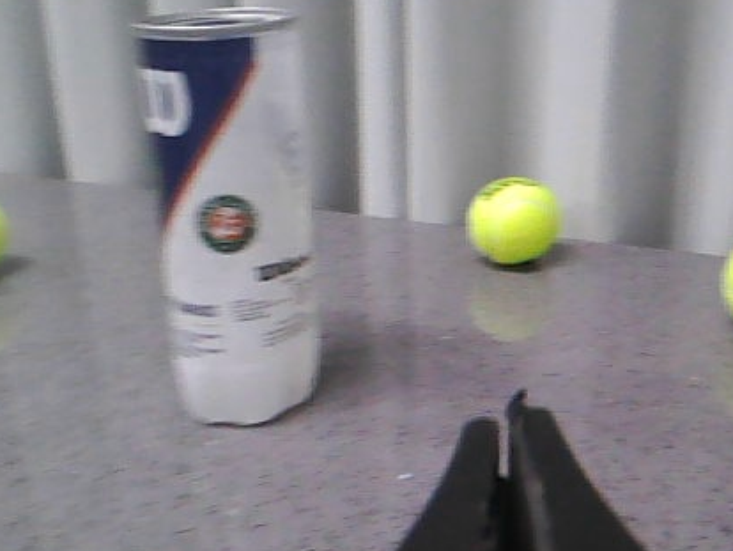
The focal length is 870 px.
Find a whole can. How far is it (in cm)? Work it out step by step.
Pixel: (218, 69)
Edge pixels: (162, 224), (309, 208)
Size in the image = √((309 - 162)² + (224 - 208)²) = 148 px
Actual size ≈ 7.2 cm
Distance from the camera = focal length × actual size / size in the image = 870 × 7.2 / 148 = 42.3 cm
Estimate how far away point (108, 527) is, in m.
0.391
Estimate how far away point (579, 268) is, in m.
0.664
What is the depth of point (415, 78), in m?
0.725
